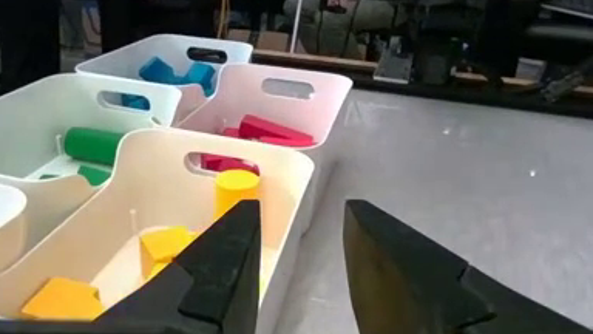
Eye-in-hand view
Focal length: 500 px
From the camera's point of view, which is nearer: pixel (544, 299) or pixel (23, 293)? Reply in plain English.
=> The nearer one is pixel (23, 293).
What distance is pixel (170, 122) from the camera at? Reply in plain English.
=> 17 inches, roughly.
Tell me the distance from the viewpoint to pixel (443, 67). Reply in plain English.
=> Roughly 29 inches from the viewpoint.
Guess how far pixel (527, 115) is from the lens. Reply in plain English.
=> Somewhere near 27 inches.
